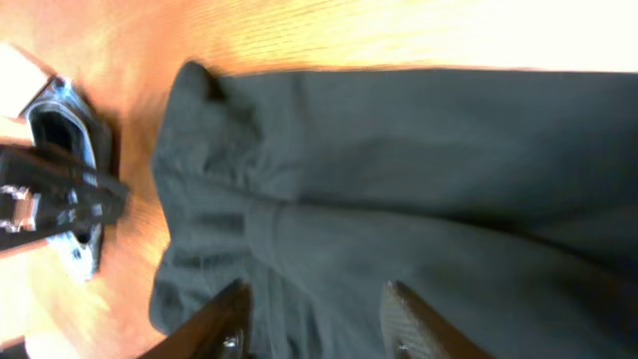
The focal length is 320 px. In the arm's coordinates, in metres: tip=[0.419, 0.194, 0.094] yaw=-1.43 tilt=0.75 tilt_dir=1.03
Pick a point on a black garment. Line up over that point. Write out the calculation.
Black garment: pixel (442, 179)
Going straight down, the gripper lands at: (405, 254)
Gap right in the picture ≈ 0.009 m
Gap up in the picture ≈ 0.035 m
Picture right, in the arm's axes = (cos(yaw), sin(yaw)) = (cos(-1.43), sin(-1.43)) = (0.140, -0.990)
Picture up, in the arm's axes = (-sin(yaw), cos(yaw)) = (0.990, 0.140)
Move = gap right · picture right + gap up · picture up = 0.009 · (0.140, -0.990) + 0.035 · (0.990, 0.140) = (0.036, -0.004) m
Target = tip + move = (0.419, 0.194) + (0.036, -0.004) = (0.455, 0.190) m
Distance to move = √(0.036² + (-0.004)²) = 0.036 m
Lined up to begin with (within 0.02 m)? 0.036 ≥ 0.02, so no
